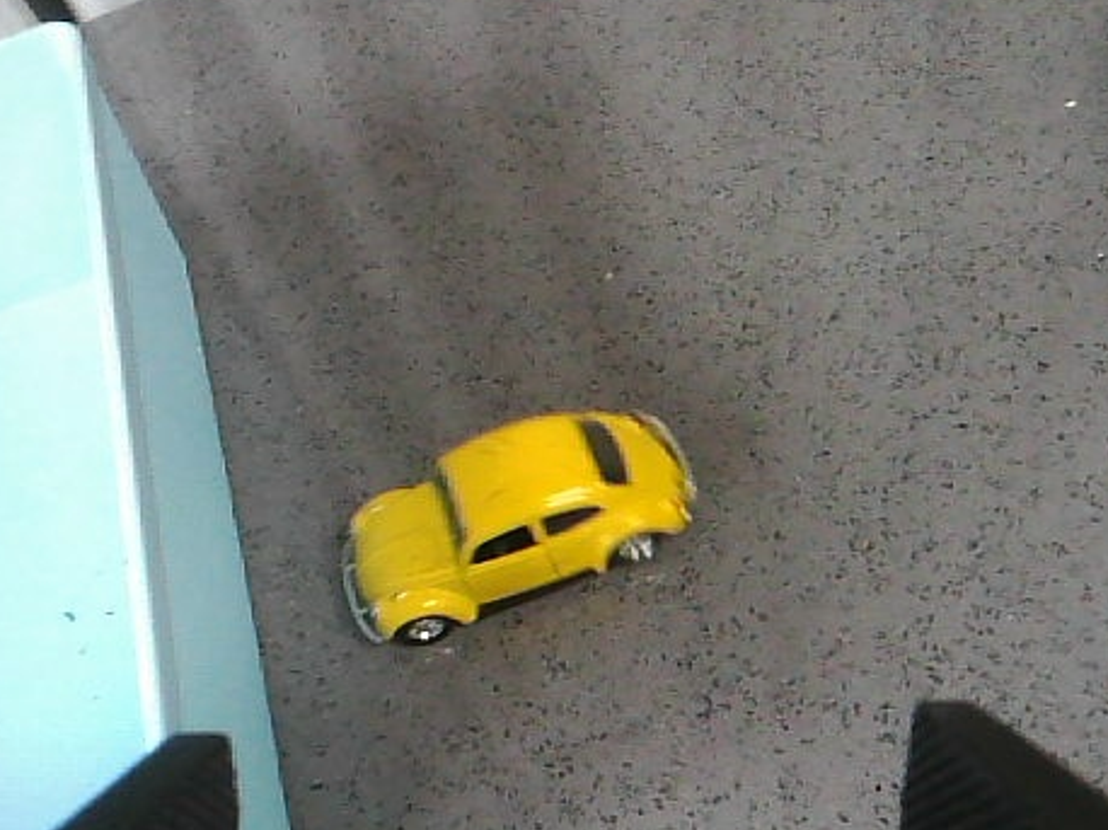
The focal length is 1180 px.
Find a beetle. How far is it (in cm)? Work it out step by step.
Pixel: (521, 526)
Edges: (479, 433), (538, 589)
Span in pixels = √((538 - 479)² + (589 - 433)²) = 167 px
True span ≈ 5.0 cm
Distance = focal length · true span / span in pixels = 1180 · 5.0 / 167 = 35.3 cm
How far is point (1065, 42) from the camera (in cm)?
47.2
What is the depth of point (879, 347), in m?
0.401
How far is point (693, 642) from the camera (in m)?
0.351
